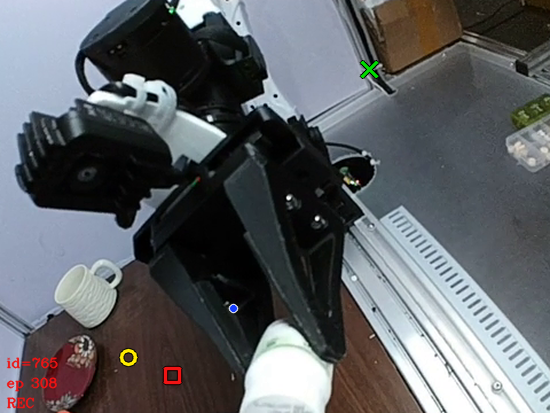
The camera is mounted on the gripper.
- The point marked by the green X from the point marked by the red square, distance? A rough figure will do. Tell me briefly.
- Best guess: 67 centimeters.
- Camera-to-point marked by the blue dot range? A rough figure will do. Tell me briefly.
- Approximately 19 centimeters.
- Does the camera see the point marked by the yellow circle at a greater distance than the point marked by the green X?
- No.
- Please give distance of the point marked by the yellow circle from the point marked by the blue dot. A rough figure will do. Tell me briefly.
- Estimated: 47 centimeters.
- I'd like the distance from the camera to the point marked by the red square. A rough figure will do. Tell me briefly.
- I'd say 50 centimeters.
